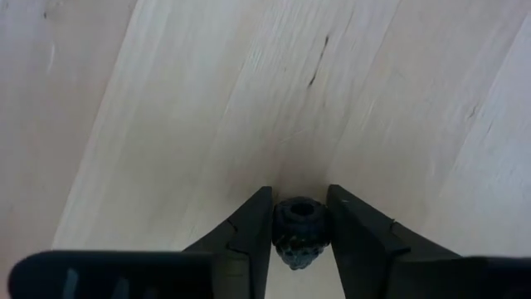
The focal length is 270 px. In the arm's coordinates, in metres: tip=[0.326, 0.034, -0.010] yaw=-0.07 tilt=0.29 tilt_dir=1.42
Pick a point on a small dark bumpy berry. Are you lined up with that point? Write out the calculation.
Small dark bumpy berry: pixel (299, 230)
Spot straight below the gripper: (292, 199)
Error right in the image ≈ -0.001 m
Error up in the image ≈ -0.005 m
Image right, in the arm's axes = (cos(yaw), sin(yaw)) = (cos(-0.07), sin(-0.07)) = (0.998, -0.070)
Image up, in the arm's axes = (-sin(yaw), cos(yaw)) = (0.070, 0.998)
Move = error right × image right + error up × image up = -0.001 × (0.998, -0.070) + (-0.005) × (0.070, 0.998) = (-0.001, -0.005) m
Target = tip + move = (0.326, 0.034) + (-0.001, -0.005) = (0.325, 0.029) m
Distance to move = √((-0.001)² + (-0.005)²) = 0.005 m
Lined up (within 0.02 m)? 0.005 < 0.02, so yes
